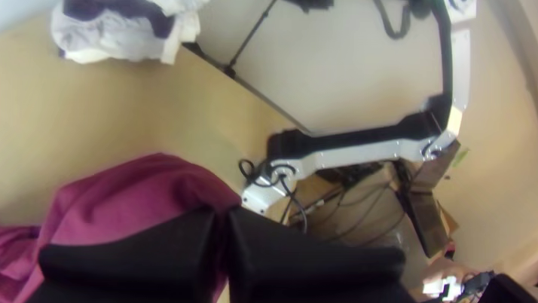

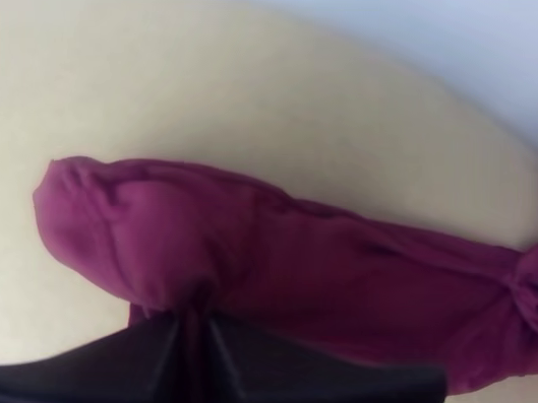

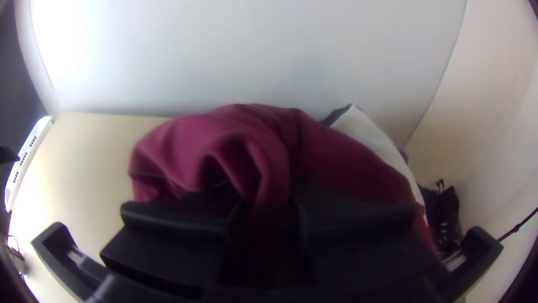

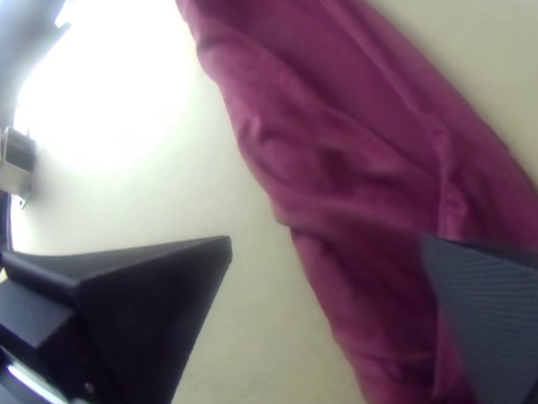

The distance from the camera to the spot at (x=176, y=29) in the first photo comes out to 47 centimetres.
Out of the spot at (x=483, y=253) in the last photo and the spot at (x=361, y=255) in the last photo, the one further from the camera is the spot at (x=361, y=255) in the last photo.
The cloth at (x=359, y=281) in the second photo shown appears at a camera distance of 23 centimetres.
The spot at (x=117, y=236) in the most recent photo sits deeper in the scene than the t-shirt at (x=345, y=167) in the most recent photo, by 9 centimetres.
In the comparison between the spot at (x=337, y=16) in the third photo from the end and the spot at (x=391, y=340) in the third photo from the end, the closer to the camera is the spot at (x=391, y=340) in the third photo from the end.
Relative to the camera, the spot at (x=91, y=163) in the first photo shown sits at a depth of 33 centimetres.
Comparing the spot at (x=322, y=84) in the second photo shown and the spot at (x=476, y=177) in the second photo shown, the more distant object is the spot at (x=476, y=177) in the second photo shown.
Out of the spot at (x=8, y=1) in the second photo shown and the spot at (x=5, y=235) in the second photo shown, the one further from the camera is the spot at (x=8, y=1) in the second photo shown.
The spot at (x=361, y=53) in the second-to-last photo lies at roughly 41 centimetres from the camera.
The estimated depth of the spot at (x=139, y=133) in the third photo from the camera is 41 centimetres.
